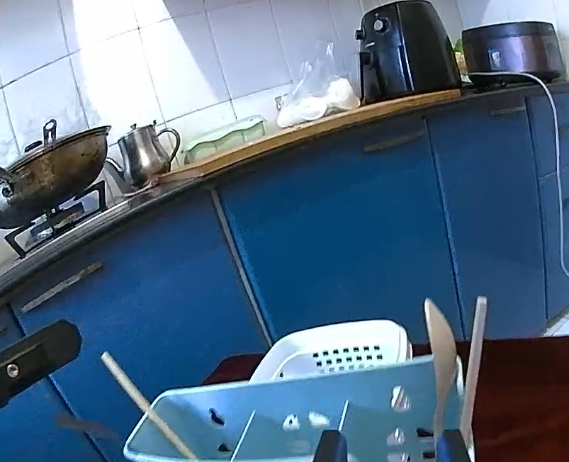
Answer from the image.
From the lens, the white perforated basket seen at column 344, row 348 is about 376 mm away.
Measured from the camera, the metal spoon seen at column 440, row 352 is 179 mm away.
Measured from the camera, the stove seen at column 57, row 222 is 805 mm away.
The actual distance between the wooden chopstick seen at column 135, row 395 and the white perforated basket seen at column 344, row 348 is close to 197 mm.
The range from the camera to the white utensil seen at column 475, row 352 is 173 mm.
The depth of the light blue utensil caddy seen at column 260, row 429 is 241 mm.
